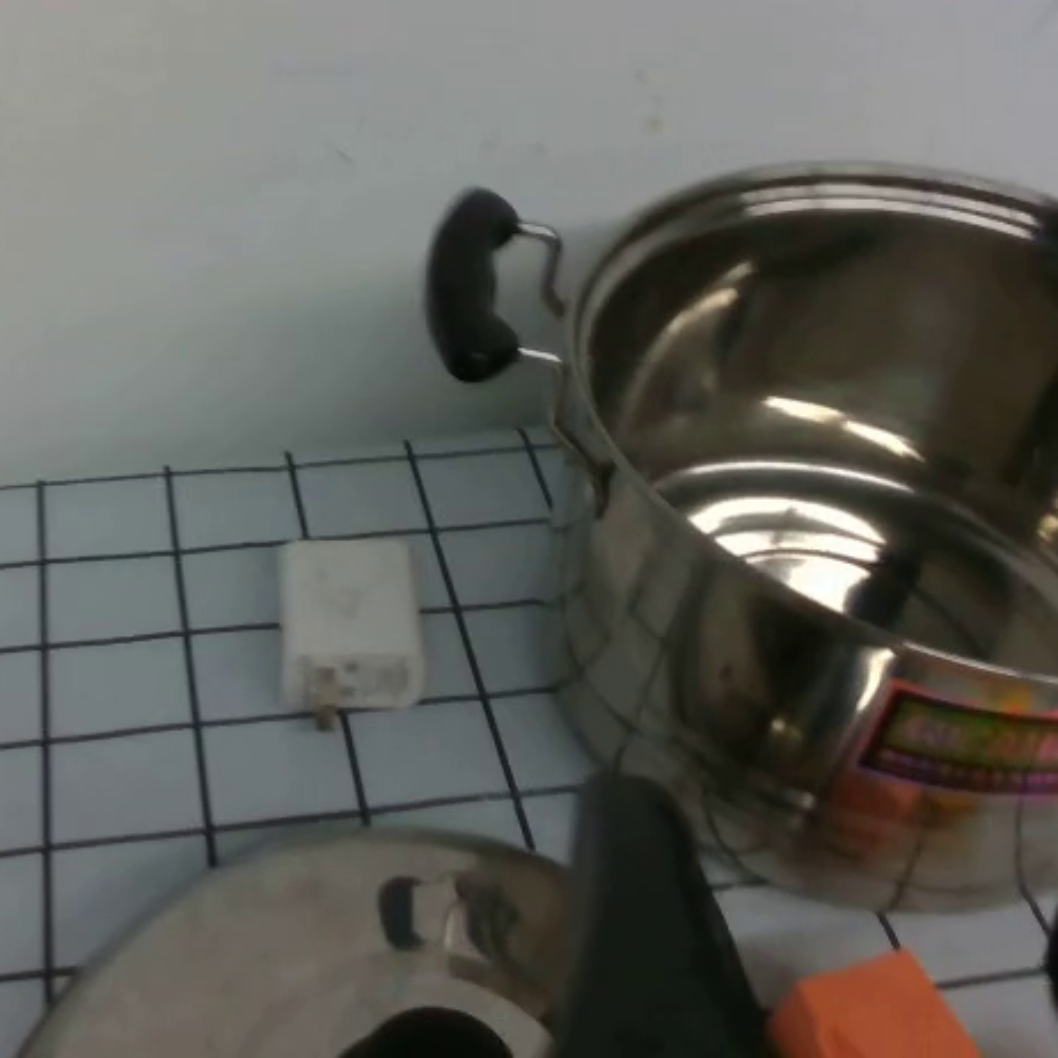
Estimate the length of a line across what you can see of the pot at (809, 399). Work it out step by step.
Actual size ≈ 23.1 cm
Edge pixels: (746, 175), (746, 871)
Apparent size = 871 − 175 = 696 px
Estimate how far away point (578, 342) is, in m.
0.42
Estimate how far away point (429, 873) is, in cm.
40.2
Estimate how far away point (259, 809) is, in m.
0.43
